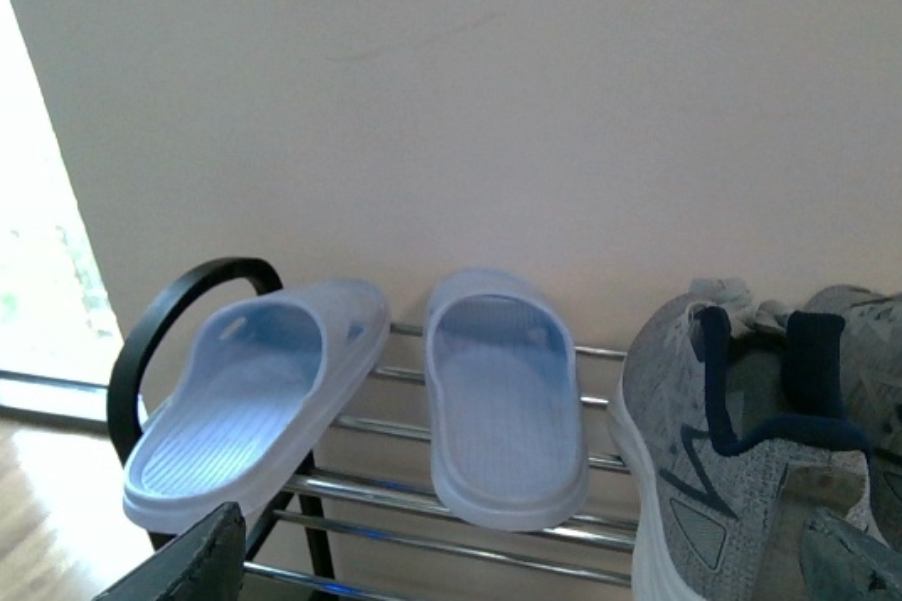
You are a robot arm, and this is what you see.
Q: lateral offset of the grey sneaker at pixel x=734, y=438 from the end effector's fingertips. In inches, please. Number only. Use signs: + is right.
3.3
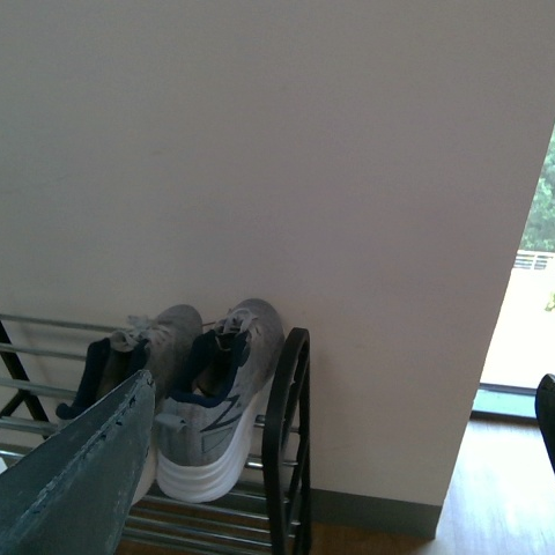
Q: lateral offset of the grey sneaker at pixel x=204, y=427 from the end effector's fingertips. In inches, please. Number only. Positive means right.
-3.8
